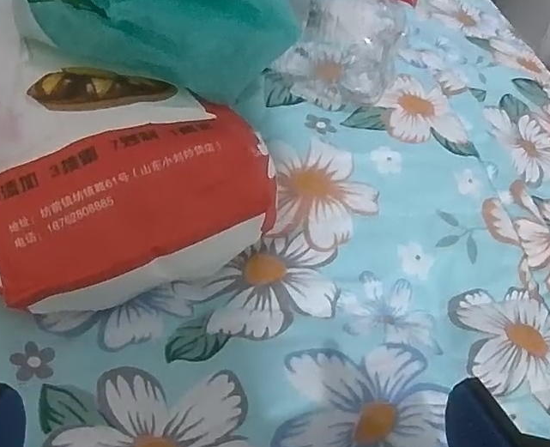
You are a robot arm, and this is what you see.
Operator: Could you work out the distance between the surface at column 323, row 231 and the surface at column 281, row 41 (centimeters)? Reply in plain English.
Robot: My estimate is 8.7 cm.
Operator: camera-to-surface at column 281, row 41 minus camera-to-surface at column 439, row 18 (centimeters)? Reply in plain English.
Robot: Close to -17.6 cm.
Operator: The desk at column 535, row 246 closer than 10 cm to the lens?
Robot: No.
